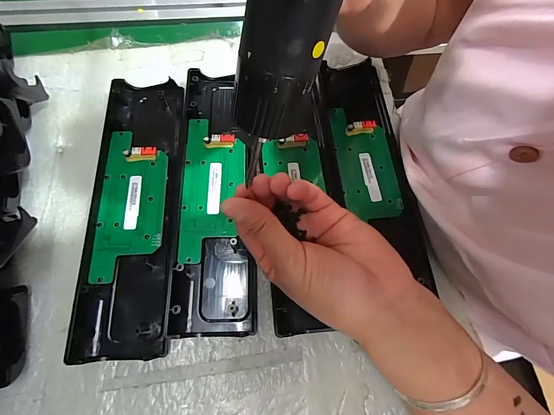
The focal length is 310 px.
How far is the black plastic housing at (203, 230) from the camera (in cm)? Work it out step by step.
Edge pixels: (212, 78), (212, 336)
True size ≈ 23.3 cm
Apparent size = 336 − 78 = 258 px
Distance = focal length × true size ÷ apparent size = 310 × 23.3 ÷ 258 = 28.0 cm
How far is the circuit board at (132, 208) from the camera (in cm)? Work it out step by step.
Edge pixels: (130, 131), (106, 284)
True size ≈ 13.5 cm
Apparent size = √((130 − 106)² + (284 − 131)²) = 155 px
Distance = focal length × true size ÷ apparent size = 310 × 13.5 ÷ 155 = 27.0 cm
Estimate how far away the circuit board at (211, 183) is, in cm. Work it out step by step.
Edge pixels: (207, 119), (191, 264)
True size ≈ 13.1 cm
Apparent size = √((207 − 191)² + (264 − 119)²) = 146 px
Distance = focal length × true size ÷ apparent size = 310 × 13.1 ÷ 146 = 27.8 cm
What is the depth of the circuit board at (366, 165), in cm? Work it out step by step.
Edge pixels: (343, 110), (365, 221)
True size ≈ 10.6 cm
Apparent size = √((365 − 343)² + (221 − 110)²) = 113 px
Distance = focal length × true size ÷ apparent size = 310 × 10.6 ÷ 113 = 29.1 cm
